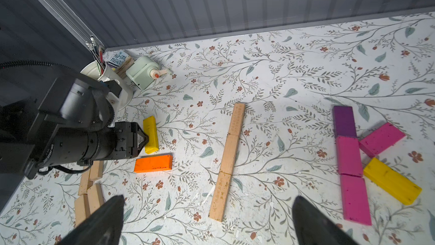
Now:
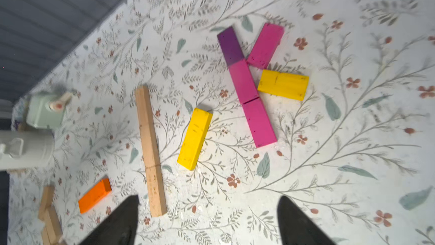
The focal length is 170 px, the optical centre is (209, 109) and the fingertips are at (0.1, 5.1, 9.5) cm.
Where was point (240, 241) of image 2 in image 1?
out of view
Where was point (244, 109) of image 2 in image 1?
[342, 179]
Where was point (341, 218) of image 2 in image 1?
out of view
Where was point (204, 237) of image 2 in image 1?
out of view
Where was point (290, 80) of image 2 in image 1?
[401, 181]
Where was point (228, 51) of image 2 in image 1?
[342, 124]
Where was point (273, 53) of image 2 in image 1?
[385, 149]
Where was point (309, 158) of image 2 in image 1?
out of view
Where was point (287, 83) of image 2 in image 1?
[396, 182]
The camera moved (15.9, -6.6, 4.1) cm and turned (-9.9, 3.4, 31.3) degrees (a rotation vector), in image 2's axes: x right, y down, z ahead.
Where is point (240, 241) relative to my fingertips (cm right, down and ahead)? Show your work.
In image 1: out of view, so can't triangulate
Depth ≈ 23.7 cm
Right of the camera ≈ 4.5 cm
Down from the camera ≈ 17.2 cm
Offset = (right, down, depth) − fingertips = (4.5, 17.2, 23.7) − (0.1, 5.1, 9.5) = (4.4, 12.1, 14.2) cm
Between the fingers? no
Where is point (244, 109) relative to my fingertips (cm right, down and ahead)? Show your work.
In image 1: (342, 179)
Lens distortion: small
Without the rotation = (342, 179) rotated by (9.9, -3.4, -31.3) degrees = (333, 76)
Shift in x = 333 − 244 = 89 px
Pixels from centre = 333 − 209 = 124 px
Depth = (focal length × move right − pixels from centre × move ahead) ÷ shift = (170 × 15.9 − 124 × 4.1) ÷ 89 = (2703 − 508.4) ÷ 89 = 2194.6 ÷ 89 = 24.7 cm
Right of the camera ≈ 5.2 cm
Down from the camera ≈ 0.1 cm
Offset = (right, down, depth) − fingertips = (5.2, 0.1, 24.7) − (0.1, 5.1, 9.5) = (5.1, -5.0, 15.2) cm
Between the fingers? no
